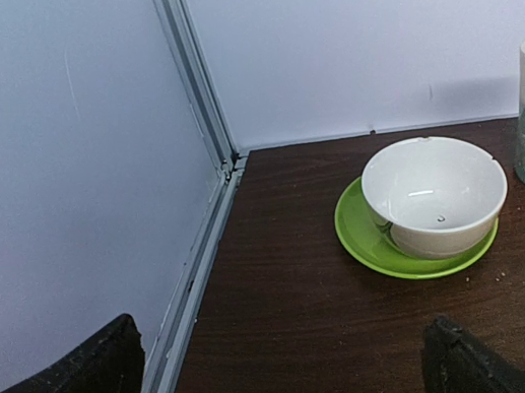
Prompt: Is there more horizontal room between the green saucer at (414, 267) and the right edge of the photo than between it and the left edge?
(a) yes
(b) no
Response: b

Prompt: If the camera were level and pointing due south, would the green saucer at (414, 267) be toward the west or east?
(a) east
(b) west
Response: b

